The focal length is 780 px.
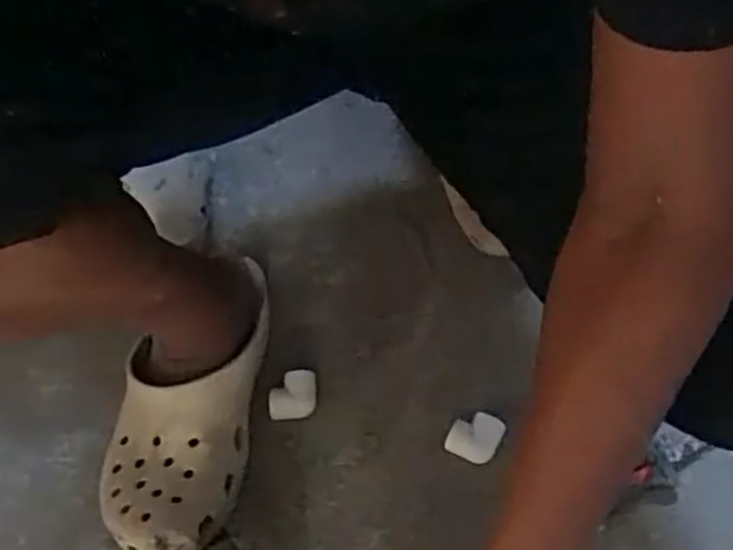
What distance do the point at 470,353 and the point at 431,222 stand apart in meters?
0.14

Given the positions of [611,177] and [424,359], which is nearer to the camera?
[611,177]

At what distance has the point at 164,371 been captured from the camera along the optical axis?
2.205ft

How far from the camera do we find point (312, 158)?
2.709 feet

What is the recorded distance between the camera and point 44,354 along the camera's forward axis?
29.36 inches

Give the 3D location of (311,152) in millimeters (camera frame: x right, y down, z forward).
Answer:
(-58, -130, 829)

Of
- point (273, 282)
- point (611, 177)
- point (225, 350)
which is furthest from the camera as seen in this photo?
point (273, 282)

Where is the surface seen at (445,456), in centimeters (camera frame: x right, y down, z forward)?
(7.0, 16.1, 69.1)

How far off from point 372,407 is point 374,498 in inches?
3.20

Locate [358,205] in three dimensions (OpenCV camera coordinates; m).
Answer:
(-0.008, -0.070, 0.795)

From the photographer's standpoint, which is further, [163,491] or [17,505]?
[17,505]

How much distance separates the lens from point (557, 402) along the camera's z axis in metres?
0.40

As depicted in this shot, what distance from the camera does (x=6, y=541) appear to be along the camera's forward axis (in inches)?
27.17

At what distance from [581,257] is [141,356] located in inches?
16.98

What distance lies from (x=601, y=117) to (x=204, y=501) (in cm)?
44.4

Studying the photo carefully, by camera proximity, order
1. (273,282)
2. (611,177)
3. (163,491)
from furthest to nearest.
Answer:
(273,282) → (163,491) → (611,177)

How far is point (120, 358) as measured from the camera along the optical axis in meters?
0.72

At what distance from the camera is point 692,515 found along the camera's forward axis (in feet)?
2.10

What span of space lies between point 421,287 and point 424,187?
10.9cm

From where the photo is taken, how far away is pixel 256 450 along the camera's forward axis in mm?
689

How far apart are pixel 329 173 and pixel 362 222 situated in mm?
70

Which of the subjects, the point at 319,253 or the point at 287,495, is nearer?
the point at 287,495

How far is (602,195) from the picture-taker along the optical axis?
36.5cm
